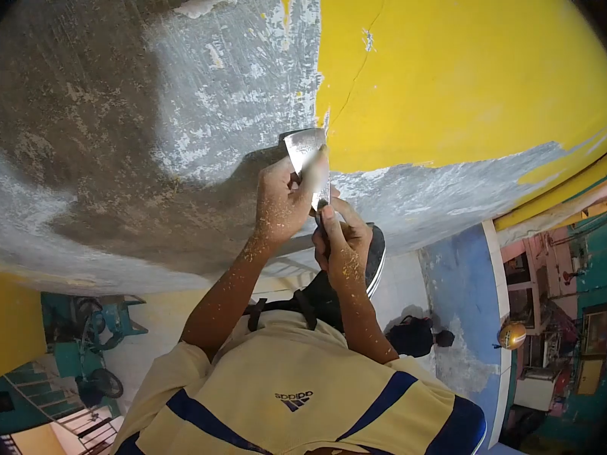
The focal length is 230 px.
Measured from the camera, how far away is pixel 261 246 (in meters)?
0.28

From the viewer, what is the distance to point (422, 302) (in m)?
2.73

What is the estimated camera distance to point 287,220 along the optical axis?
268 mm

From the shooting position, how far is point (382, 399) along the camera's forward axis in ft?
0.64

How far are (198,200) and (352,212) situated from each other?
0.870 feet

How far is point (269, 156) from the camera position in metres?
0.30

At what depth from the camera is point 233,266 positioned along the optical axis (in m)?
0.30

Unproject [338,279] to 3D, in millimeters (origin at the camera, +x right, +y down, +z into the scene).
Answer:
(48, 72, 317)

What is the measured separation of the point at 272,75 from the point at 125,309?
2.93m

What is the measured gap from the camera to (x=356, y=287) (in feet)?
1.03

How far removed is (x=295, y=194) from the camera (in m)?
0.27

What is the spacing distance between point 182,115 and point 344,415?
1.107 ft

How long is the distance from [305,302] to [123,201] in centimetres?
48.3

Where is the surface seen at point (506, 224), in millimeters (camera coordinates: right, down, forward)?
(2024, -32, 1658)

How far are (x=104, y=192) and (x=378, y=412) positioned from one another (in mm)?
465

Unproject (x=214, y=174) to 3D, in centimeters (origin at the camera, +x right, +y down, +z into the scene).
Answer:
(-12.8, -7.7, 31.6)

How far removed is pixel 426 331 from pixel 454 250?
0.94 m

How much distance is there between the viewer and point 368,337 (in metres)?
0.35
